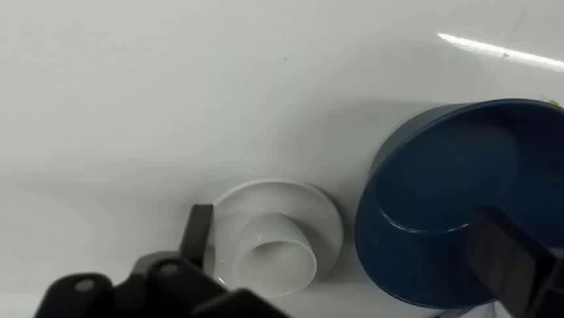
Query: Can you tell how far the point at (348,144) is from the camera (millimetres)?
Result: roughly 379 millimeters
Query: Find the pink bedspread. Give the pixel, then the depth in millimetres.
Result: not in frame
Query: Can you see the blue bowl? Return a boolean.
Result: true
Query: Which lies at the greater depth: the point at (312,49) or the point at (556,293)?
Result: the point at (312,49)
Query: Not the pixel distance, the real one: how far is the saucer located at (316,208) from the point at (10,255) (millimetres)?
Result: roughly 264 millimeters
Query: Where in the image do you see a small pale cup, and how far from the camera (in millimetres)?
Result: (242,240), 366 millimeters
